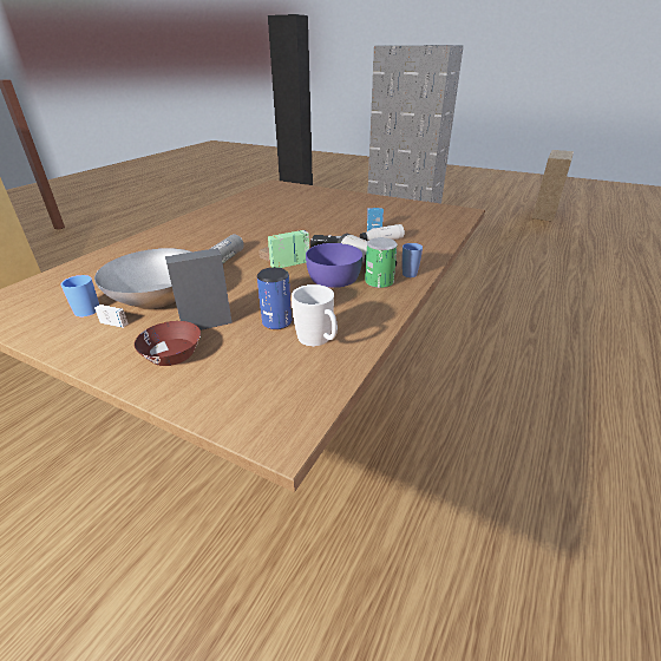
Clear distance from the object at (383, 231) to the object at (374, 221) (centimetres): 6
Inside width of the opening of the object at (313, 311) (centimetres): 8
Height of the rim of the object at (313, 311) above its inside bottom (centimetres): 9
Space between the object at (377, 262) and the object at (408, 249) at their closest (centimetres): 3
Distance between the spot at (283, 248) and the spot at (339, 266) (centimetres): 20
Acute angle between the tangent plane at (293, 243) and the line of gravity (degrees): 0
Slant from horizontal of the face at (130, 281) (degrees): 41
